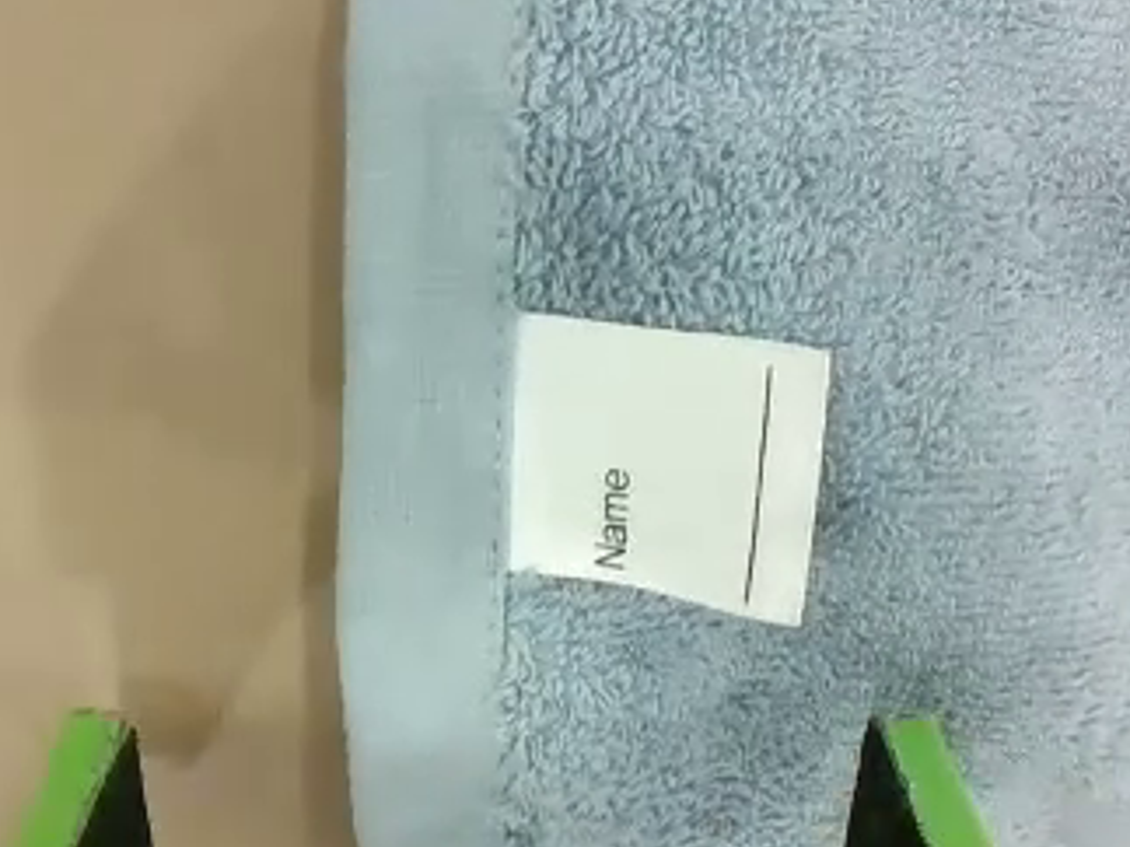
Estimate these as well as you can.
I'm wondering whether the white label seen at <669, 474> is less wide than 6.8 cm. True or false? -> True.
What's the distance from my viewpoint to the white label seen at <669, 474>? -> I'd say 13.9 cm.
